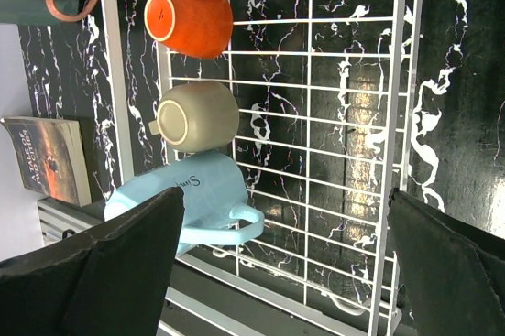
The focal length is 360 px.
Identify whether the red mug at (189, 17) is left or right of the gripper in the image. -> left
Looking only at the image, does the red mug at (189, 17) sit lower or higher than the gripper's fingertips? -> higher
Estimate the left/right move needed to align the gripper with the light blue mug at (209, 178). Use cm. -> left by 6.8 centimetres
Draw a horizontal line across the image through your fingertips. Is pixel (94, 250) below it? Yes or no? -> yes
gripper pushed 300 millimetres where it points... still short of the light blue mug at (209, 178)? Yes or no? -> no
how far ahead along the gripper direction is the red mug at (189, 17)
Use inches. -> 7.4 inches
